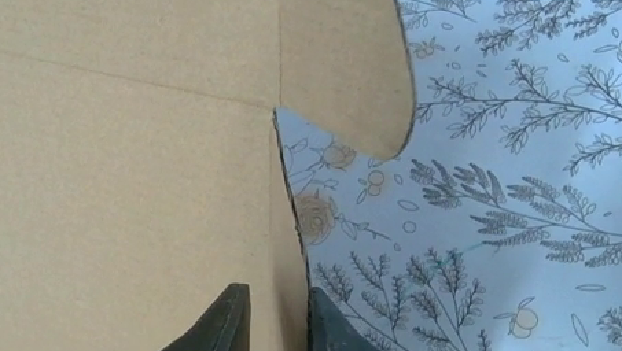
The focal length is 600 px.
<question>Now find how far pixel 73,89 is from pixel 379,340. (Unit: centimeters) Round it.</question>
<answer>18 centimeters or so.</answer>
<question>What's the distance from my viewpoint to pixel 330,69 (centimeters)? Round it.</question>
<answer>It's about 13 centimeters away.</answer>
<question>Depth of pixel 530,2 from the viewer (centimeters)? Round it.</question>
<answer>It's 31 centimeters away.</answer>
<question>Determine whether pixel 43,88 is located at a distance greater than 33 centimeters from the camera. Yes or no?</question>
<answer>no</answer>
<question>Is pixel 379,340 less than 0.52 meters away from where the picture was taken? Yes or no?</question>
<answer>yes</answer>
